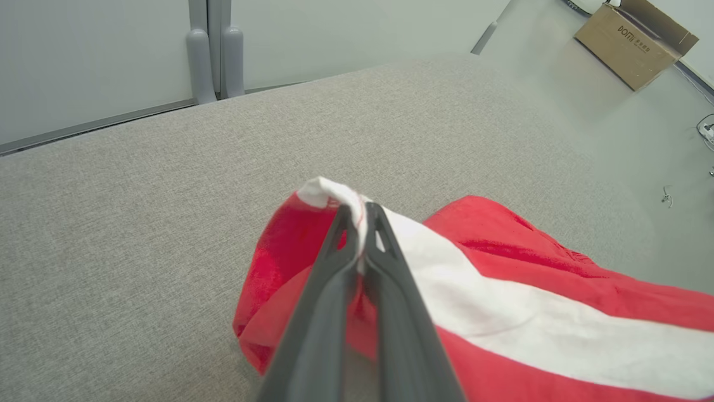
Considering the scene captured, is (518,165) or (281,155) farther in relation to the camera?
(518,165)

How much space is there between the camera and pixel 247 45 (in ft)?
2.069

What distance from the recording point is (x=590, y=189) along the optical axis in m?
0.480

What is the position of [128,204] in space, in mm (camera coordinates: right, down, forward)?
(-174, 3, 229)

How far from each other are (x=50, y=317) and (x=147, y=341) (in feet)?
0.194

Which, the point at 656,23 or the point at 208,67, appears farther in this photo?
the point at 656,23

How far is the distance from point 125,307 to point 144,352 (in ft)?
0.105

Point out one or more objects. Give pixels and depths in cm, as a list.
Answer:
- box (632,38): 193.3 cm

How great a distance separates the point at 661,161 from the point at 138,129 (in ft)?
7.556

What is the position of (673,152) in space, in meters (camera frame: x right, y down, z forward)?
(1.833, -0.280, 1.745)

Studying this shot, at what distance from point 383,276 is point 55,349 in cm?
21.7

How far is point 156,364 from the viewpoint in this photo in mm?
183

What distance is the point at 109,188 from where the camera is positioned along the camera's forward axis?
0.232 meters

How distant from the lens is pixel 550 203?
1.353ft

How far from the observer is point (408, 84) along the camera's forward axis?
45.5 cm

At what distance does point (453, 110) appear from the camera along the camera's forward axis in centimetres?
45.0

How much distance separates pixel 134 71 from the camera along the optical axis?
1.745ft

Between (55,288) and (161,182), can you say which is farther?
(161,182)
